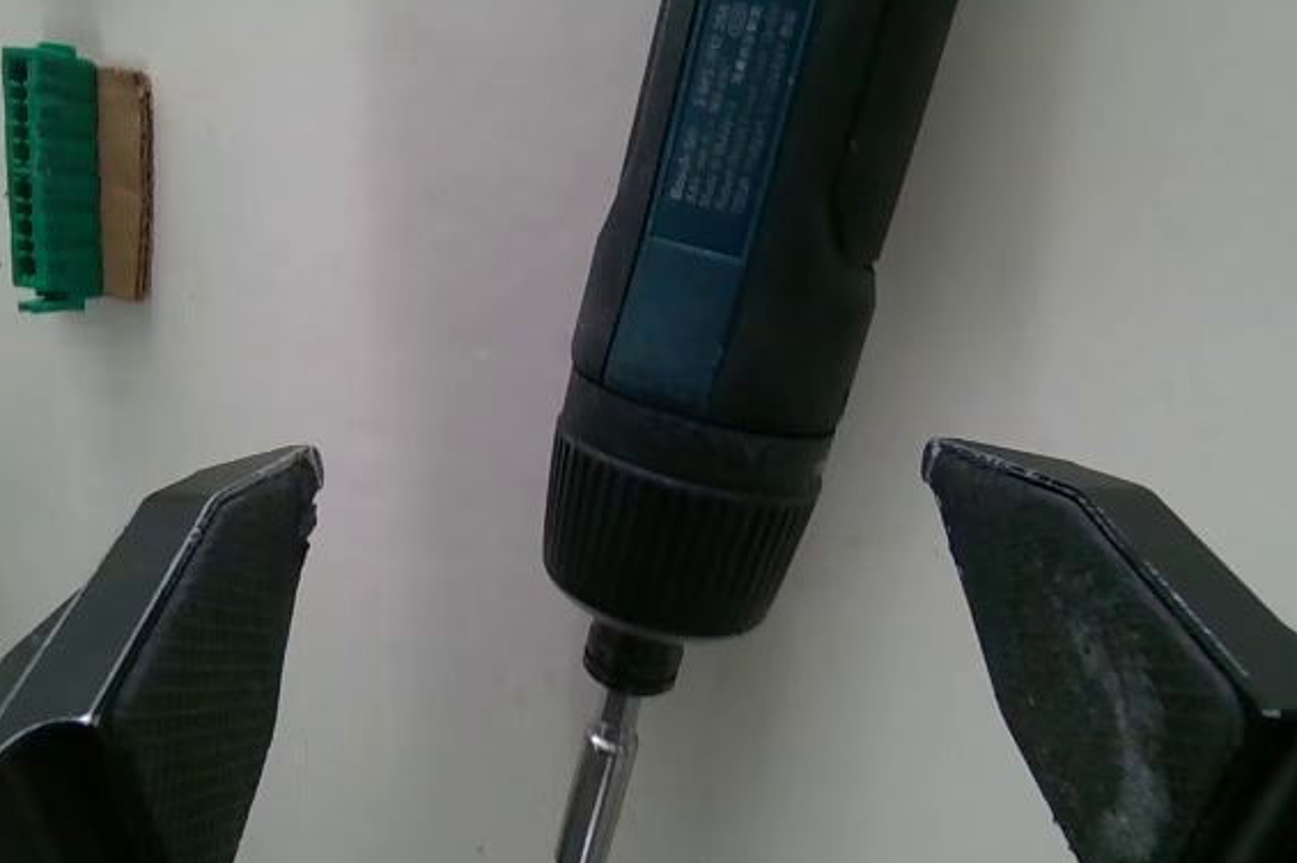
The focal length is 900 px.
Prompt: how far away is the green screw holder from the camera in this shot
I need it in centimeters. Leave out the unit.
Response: 17.1

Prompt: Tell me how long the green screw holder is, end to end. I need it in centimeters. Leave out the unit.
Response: 5.1

